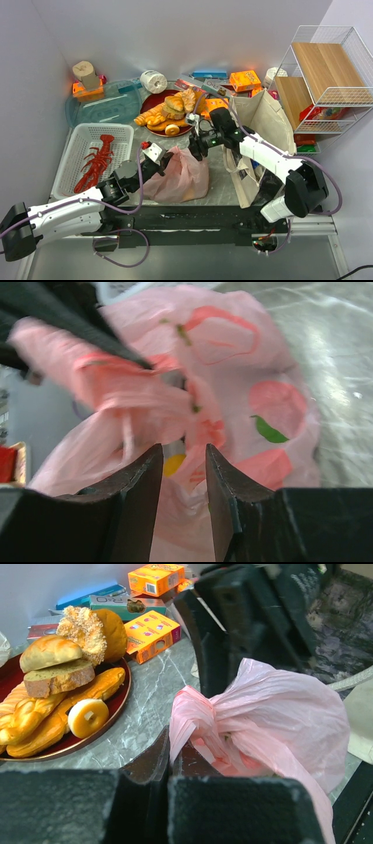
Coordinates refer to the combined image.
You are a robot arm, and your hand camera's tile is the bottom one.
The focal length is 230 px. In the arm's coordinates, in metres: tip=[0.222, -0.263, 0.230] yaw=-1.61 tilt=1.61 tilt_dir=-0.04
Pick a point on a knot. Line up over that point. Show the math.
Knot: pixel (198, 717)
Going straight down, the gripper lands at: (176, 732)
Gap right in the picture ≈ 0.013 m
Gap up in the picture ≈ -0.016 m, after correcting for the viewing angle (in raw pixels, the point is above the landing spot)
Picture right, in the arm's axes = (cos(yaw), sin(yaw)) = (cos(-1.61), sin(-1.61)) = (-0.039, -0.999)
Picture up, in the arm's axes = (-sin(yaw), cos(yaw)) = (0.999, -0.039)
Move = gap right × picture right + gap up × picture up = 0.013 × (-0.039, -0.999) + (-0.016) × (0.999, -0.039) = (-0.016, -0.012) m
New position = tip + move = (0.222, -0.263) + (-0.016, -0.012) = (0.206, -0.275) m
Length of the move = √((-0.016)² + (-0.012)²) = 0.02000 m
Already lined up (within 0.02 m)? 0.02000 ≥ 0.02, so no
